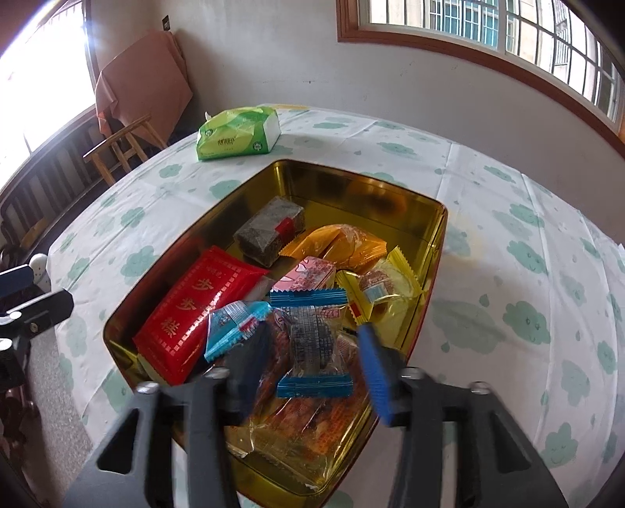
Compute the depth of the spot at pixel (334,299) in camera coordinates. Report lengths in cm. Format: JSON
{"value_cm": 13.0}
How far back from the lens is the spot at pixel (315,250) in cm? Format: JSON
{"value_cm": 17.4}
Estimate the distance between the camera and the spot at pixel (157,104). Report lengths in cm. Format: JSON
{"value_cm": 136.8}
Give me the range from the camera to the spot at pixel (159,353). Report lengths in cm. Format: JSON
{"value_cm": 12.9}
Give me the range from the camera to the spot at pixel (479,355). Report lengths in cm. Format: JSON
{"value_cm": 14.4}
